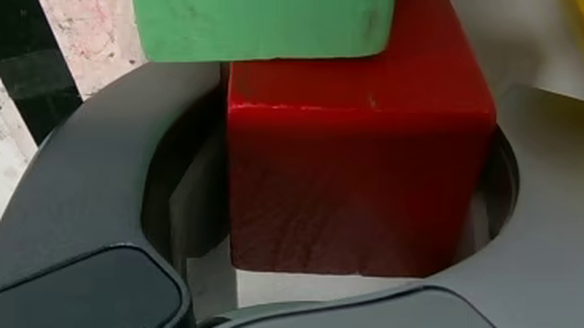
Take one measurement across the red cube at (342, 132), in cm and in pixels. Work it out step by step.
Real size ≈ 3.7 cm
Endpoints: (228, 132), (492, 132)
Size in pixels = 492 - 228 = 264 px
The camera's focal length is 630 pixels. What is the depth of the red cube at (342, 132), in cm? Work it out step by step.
Distance = focal length · real size / size in pixels = 630 · 3.7 / 264 = 8.8 cm
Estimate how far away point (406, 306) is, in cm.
6.3
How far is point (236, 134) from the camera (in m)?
0.092
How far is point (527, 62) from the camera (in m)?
0.145
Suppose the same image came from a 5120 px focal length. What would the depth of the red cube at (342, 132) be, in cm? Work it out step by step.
Distance = focal length · real size / size in pixels = 5120 · 3.7 / 264 = 71.8 cm
